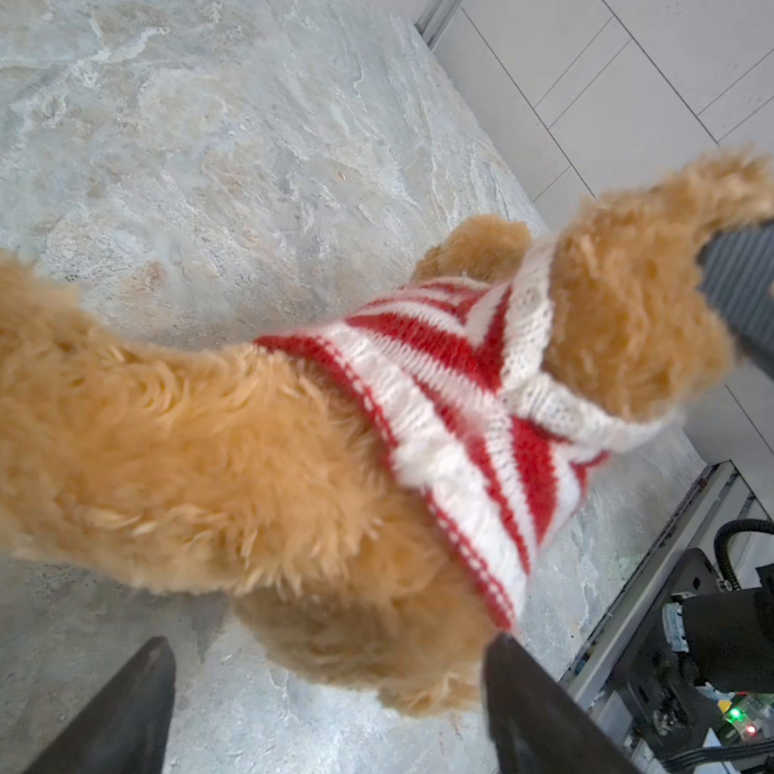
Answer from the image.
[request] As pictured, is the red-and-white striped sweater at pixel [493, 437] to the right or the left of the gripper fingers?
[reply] right
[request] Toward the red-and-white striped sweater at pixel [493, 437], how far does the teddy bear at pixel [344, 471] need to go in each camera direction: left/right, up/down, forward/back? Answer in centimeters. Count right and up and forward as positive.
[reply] (3.5, 0.8, -0.2)
